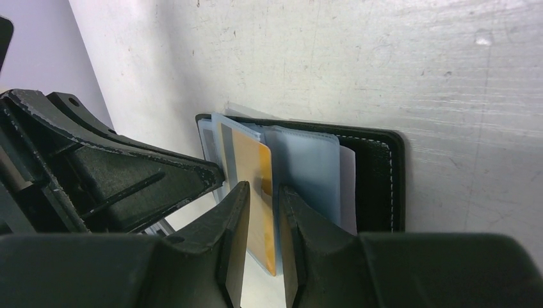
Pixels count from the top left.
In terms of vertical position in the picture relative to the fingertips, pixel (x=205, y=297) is further down.
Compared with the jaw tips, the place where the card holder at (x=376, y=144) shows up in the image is higher.
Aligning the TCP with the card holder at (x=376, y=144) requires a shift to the right.
